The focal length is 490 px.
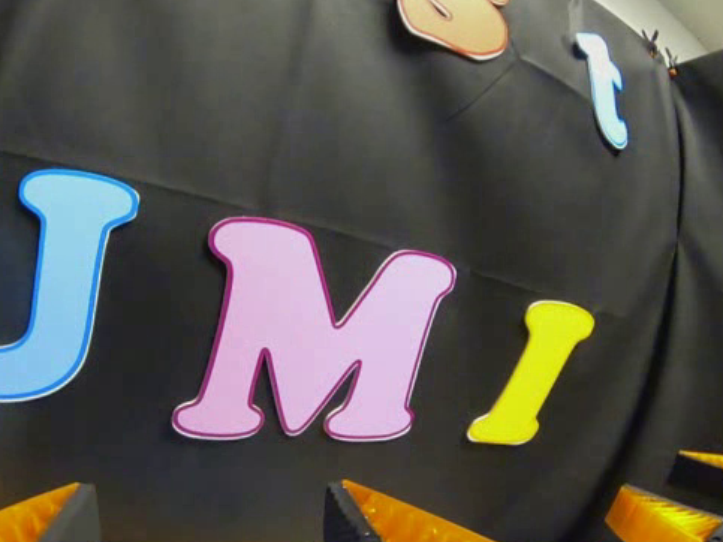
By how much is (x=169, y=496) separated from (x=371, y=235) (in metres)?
0.480

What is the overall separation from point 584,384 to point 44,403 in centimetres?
86.1

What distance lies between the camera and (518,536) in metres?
0.838

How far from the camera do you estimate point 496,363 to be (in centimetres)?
72.7

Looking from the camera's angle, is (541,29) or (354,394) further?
(541,29)

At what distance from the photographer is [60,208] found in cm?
44.0

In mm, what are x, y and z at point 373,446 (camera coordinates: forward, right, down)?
(669, 29, 288)

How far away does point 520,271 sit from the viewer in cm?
71.2

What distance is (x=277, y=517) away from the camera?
64.1cm

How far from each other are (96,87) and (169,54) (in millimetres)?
97

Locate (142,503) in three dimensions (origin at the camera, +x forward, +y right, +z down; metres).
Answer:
(0.548, -0.279, 0.371)

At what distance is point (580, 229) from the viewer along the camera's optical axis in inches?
29.64

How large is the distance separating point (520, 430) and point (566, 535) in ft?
1.316

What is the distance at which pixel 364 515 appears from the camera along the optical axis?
0.393 feet

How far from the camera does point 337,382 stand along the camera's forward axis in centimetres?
62.1

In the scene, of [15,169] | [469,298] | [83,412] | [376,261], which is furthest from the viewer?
[469,298]

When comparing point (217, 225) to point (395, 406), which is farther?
point (395, 406)
